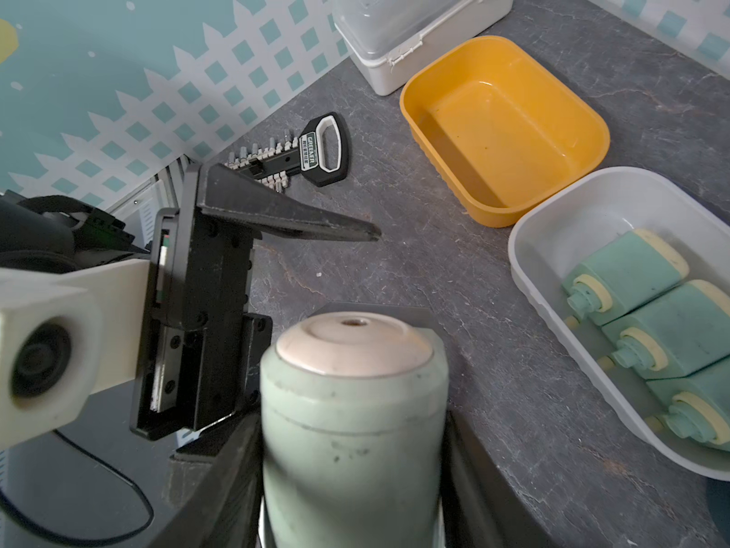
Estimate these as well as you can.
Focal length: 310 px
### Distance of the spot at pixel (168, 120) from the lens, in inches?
I'd say 21.8 inches.

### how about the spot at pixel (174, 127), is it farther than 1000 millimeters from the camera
no

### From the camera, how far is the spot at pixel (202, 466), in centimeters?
That's 12.7 centimeters.

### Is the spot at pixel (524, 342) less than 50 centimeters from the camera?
yes

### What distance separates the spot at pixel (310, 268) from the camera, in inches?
Approximately 18.1 inches.

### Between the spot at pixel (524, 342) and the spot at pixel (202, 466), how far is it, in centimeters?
34.4 centimeters or so.

